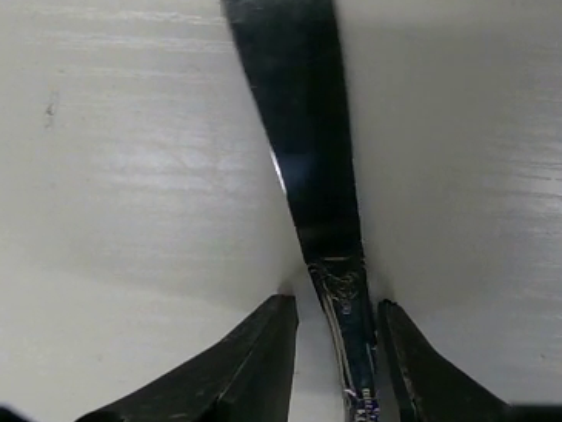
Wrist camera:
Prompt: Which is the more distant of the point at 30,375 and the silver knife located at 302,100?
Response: Of the point at 30,375 and the silver knife located at 302,100, the camera is farther from the point at 30,375.

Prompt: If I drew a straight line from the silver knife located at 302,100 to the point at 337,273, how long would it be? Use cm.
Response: As the crow flies, the silver knife located at 302,100 to the point at 337,273 is 4.3 cm.

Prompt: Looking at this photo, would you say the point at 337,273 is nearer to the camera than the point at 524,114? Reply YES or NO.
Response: NO

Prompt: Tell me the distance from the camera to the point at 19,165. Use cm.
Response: Looking through the camera, the point at 19,165 is about 14.2 cm away.

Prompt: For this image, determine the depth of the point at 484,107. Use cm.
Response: In camera coordinates, the point at 484,107 has a depth of 11.9 cm.

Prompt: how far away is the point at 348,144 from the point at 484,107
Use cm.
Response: The distance of the point at 484,107 from the point at 348,144 is about 2.9 cm.

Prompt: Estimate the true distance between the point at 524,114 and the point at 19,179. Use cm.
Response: The vector from the point at 524,114 to the point at 19,179 has a length of 11.1 cm.

